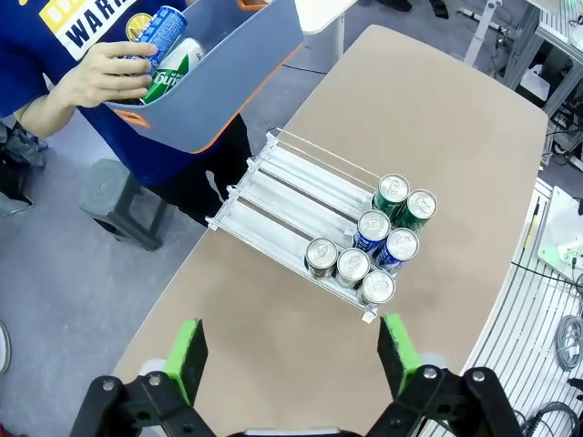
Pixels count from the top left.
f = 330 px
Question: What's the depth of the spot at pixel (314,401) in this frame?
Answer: 55.9 cm from the camera.

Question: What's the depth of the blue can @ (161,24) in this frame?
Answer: 40.8 cm from the camera.

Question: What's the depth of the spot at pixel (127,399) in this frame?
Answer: 9.0 cm from the camera.

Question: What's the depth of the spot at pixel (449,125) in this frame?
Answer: 70.2 cm from the camera.

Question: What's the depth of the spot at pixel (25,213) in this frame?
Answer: 181.4 cm from the camera.

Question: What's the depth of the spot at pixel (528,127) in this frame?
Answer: 69.0 cm from the camera.

